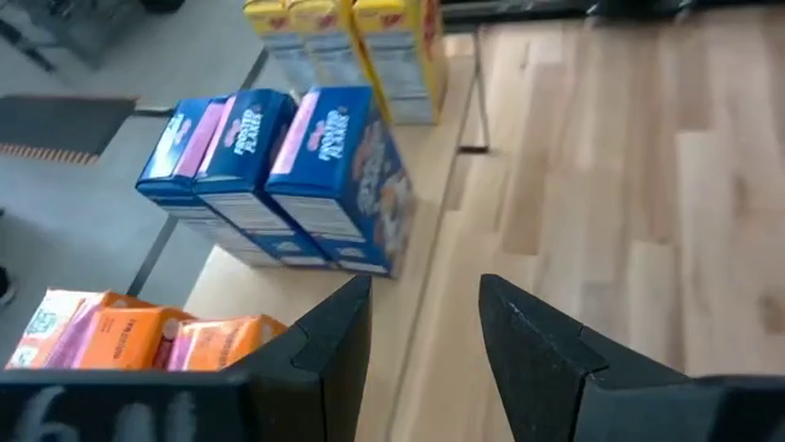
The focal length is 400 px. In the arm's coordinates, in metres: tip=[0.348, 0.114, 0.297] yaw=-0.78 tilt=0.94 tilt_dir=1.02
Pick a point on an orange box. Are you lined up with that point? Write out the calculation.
Orange box: pixel (214, 343)
Spot straight below the gripper: (509, 417)
Offset right in the picture ≈ -0.103 m
Offset up in the picture ≈ 0.004 m
Picture right, in the arm's axes = (cos(yaw), sin(yaw)) = (cos(-0.78), sin(-0.78)) = (0.711, -0.703)
Picture up, in the arm's axes = (-sin(yaw), cos(yaw)) = (0.703, 0.711)
Move = offset right * picture right + offset up * picture up = -0.103 * (0.711, -0.703) + 0.004 * (0.703, 0.711) = (-0.070, 0.075) m
New position = tip + move = (0.348, 0.114) + (-0.070, 0.075) = (0.278, 0.189) m
Length of the move = sqrt((-0.070)^2 + 0.075^2) = 0.103 m
Lined up (within 0.02 m)? 0.103 >= 0.02, so no
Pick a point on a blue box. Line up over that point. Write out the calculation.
Blue box: pixel (164, 182)
Spot straight below the gripper: (509, 417)
Offset right in the picture ≈ -0.156 m
Offset up in the picture ≈ 0.097 m
Picture right, in the arm's axes = (cos(yaw), sin(yaw)) = (cos(-0.78), sin(-0.78)) = (0.711, -0.703)
Picture up, in the arm's axes = (-sin(yaw), cos(yaw)) = (0.703, 0.711)
Move = offset right * picture right + offset up * picture up = -0.156 * (0.711, -0.703) + 0.097 * (0.703, 0.711) = (-0.043, 0.179) m
New position = tip + move = (0.348, 0.114) + (-0.043, 0.179) = (0.305, 0.293) m
Length of the move = sqrt((-0.043)^2 + 0.179^2) = 0.184 m
Lined up before the move (within 0.02 m)? 0.184 >= 0.02, so no
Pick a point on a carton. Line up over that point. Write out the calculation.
Carton: pixel (399, 23)
Spot straight below the gripper: (509, 417)
Offset right in the picture ≈ -0.022 m
Offset up in the picture ≈ 0.213 m
Picture right, in the arm's axes = (cos(yaw), sin(yaw)) = (cos(-0.78), sin(-0.78)) = (0.711, -0.703)
Picture up, in the arm's axes = (-sin(yaw), cos(yaw)) = (0.703, 0.711)
Move = offset right * picture right + offset up * picture up = -0.022 * (0.711, -0.703) + 0.213 * (0.703, 0.711) = (0.134, 0.167) m
New position = tip + move = (0.348, 0.114) + (0.134, 0.167) = (0.482, 0.281) m
Length of the move = sqrt(0.134^2 + 0.167^2) = 0.214 m
Lined up before the move (within 0.02 m)? 0.214 >= 0.02, so no
